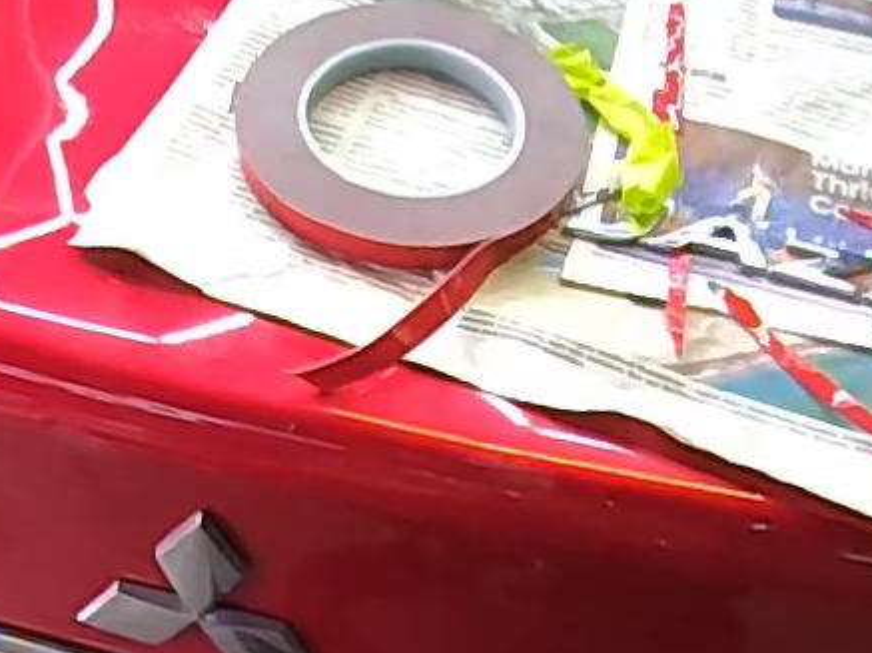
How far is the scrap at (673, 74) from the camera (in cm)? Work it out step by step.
Opposite edges: (681, 2), (675, 131)
Real span ~ 5.1 cm
Apparent span = sqrt((681 - 675)**2 + (131 - 2)**2) = 129 px
Focal length ~ 1120 px
Depth = focal length * real span / apparent span = 1120 * 5.1 / 129 = 44.3 cm
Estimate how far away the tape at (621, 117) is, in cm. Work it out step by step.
Opposite edges: (553, 45), (652, 229)
Real span ~ 7.6 cm
Apparent span = sqrt((652 - 553)**2 + (229 - 45)**2) = 209 px
Depth = focal length * real span / apparent span = 1120 * 7.6 / 209 = 40.7 cm
